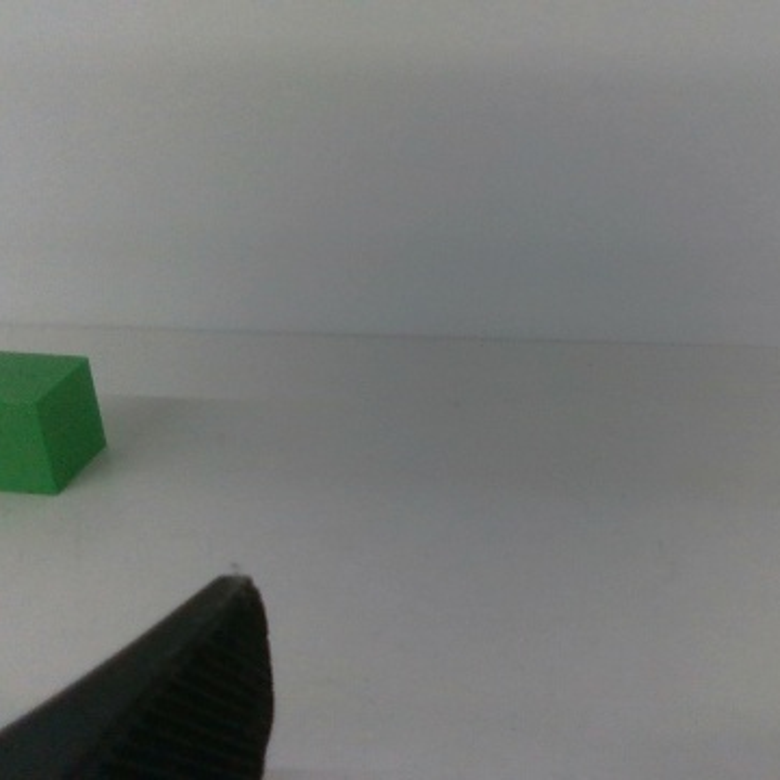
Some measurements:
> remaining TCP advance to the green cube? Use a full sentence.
Along the tool axis, the green cube sits beyond the tool tip by 327 millimetres.
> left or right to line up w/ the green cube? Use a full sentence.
The lateral correction needed for the green cube is to the left.
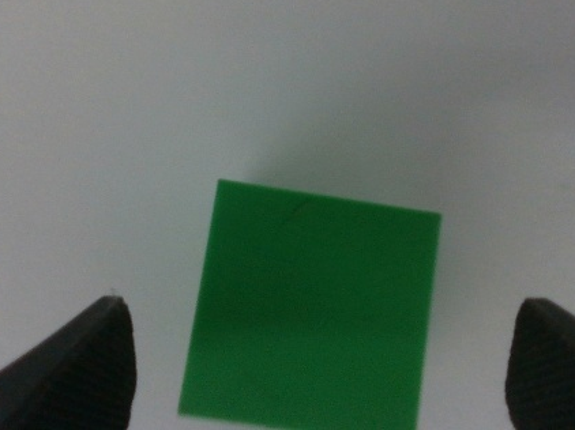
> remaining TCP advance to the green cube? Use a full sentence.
Along the tool axis, the green cube sits beyond the tool tip by 14 millimetres.
